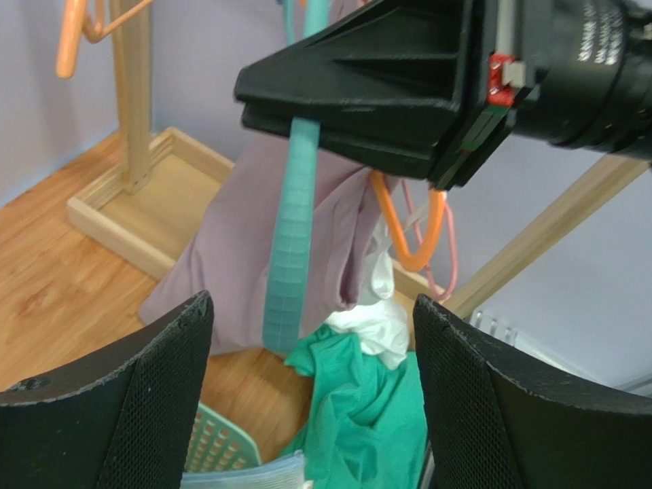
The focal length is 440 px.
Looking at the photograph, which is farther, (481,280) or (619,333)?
(619,333)

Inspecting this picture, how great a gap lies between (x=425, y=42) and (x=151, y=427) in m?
0.156

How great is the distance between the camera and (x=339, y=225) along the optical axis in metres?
0.440

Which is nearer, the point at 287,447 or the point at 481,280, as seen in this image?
the point at 481,280

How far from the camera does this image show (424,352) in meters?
0.136

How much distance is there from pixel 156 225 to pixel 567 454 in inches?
28.01

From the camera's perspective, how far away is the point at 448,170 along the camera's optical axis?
0.605 feet

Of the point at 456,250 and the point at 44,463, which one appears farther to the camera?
the point at 456,250

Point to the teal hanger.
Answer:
(290, 245)

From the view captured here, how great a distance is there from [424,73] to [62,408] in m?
0.151

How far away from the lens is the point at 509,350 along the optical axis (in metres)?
0.100

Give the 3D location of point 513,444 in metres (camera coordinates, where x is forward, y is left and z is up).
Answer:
(0.076, -0.032, -0.035)

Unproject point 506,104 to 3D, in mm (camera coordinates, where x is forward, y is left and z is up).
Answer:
(142, -58, 44)

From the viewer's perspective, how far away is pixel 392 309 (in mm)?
597

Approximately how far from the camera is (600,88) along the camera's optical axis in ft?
0.533

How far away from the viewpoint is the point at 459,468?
10.4cm

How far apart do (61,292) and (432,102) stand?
24.19 inches

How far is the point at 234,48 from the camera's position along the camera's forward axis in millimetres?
669
